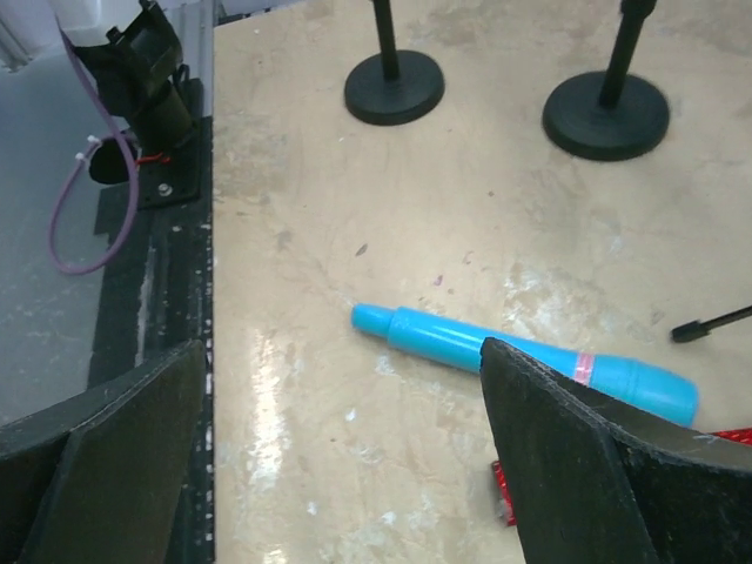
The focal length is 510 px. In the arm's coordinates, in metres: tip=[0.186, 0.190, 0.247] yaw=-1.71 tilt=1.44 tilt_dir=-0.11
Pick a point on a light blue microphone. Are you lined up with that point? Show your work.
Light blue microphone: at (427, 335)
Going straight down, the gripper lands at: (409, 532)
Offset right in the image ~ 0.025 m
Offset up in the image ~ 0.125 m
Image right, in the arm's axes = (cos(yaw), sin(yaw)) = (cos(-1.71), sin(-1.71)) = (-0.139, -0.990)
Image up, in the arm's axes = (-sin(yaw), cos(yaw)) = (0.990, -0.139)
Move = offset right * image right + offset up * image up = 0.025 * (-0.139, -0.990) + 0.125 * (0.990, -0.139) = (0.120, -0.042) m
Target = tip + move = (0.186, 0.190) + (0.120, -0.042) = (0.306, 0.148) m
Distance to move = sqrt(0.120**2 + (-0.042)**2) = 0.127 m
Lined up (within 0.02 m)? 0.127 >= 0.02, so no
